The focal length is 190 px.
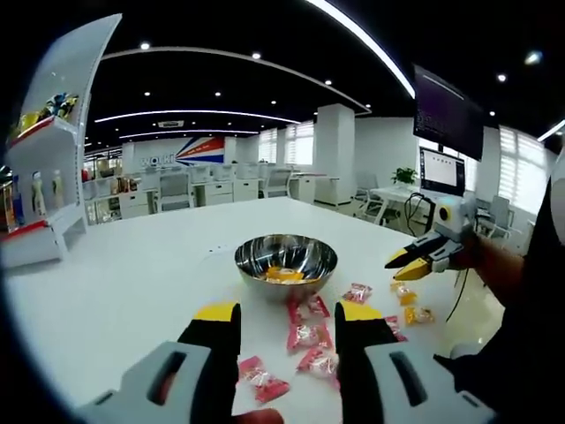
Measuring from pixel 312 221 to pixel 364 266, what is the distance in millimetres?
406

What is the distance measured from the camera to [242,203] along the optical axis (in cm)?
113.5

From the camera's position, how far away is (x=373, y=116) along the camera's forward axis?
4.293 m

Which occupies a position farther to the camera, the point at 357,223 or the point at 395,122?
the point at 395,122

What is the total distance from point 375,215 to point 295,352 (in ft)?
8.232

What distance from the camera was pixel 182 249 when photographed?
52.1cm

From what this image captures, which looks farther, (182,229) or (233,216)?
(233,216)

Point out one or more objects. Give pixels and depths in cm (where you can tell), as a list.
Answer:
- white display shelf [53,159]
- monitor [446,119]
- white table [132,275]
- steel bowl [285,263]: 40.7 cm

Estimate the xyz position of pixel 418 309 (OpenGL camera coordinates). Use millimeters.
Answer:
(256, -186, -266)

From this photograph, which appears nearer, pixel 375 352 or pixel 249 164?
pixel 375 352

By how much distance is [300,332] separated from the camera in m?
0.248

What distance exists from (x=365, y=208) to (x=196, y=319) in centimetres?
275.9

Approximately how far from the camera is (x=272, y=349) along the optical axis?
230 millimetres

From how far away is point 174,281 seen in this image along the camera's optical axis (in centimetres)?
36.5

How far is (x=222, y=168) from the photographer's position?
7.707 ft

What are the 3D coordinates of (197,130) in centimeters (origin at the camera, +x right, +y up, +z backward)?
(-338.3, 314.4, -579.6)

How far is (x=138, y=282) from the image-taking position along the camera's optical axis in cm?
32.6

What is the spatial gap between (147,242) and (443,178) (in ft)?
4.507
